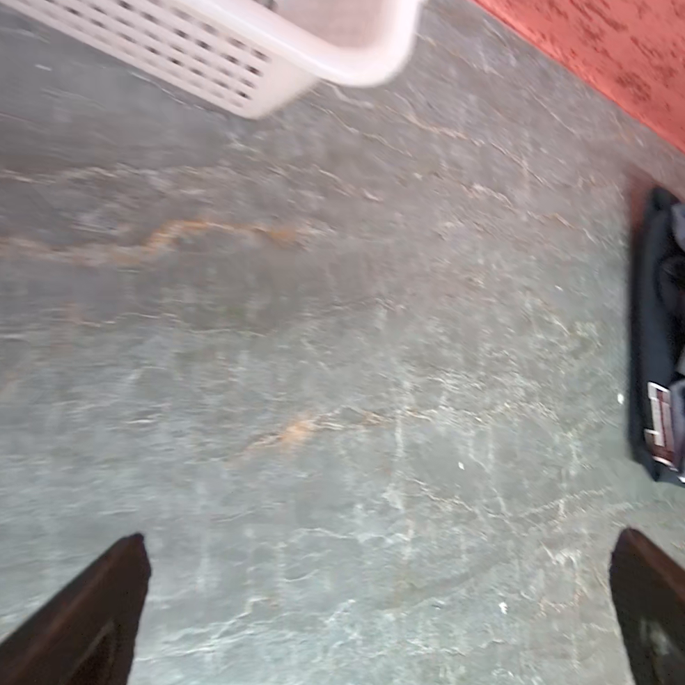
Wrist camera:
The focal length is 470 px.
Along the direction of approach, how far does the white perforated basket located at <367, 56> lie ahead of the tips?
14.1cm
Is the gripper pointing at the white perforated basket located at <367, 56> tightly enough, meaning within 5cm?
No
